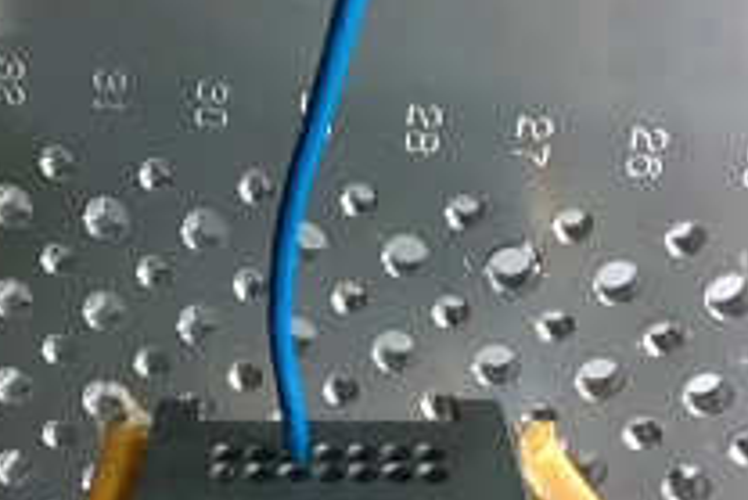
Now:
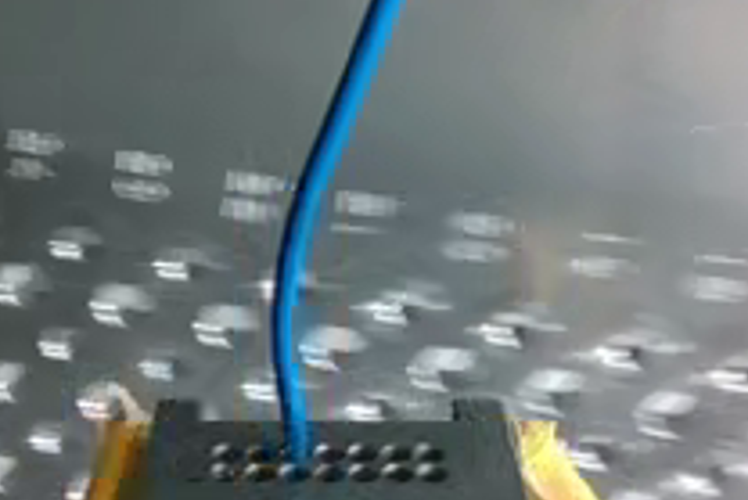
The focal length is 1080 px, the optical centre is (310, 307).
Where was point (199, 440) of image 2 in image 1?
on the gripper
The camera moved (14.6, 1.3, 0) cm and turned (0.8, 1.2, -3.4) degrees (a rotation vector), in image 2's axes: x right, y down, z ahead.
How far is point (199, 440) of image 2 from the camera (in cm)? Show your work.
Same point in image 1: it moves with the camera, so can't triangulate
Depth by eye ≈ 11.8 cm
